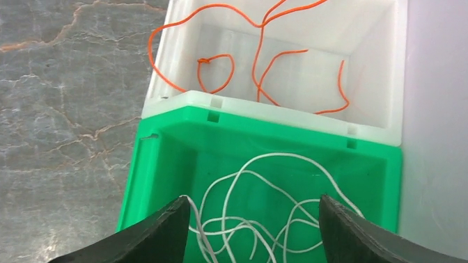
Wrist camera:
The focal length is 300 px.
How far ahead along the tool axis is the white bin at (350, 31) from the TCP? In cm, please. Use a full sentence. Along where the gripper points, the separation between its tips and the white bin at (350, 31) is 18.2 cm.
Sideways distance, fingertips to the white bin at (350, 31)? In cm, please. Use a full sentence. Laterally, the white bin at (350, 31) lies away from the gripper tips by 8.6 cm right.
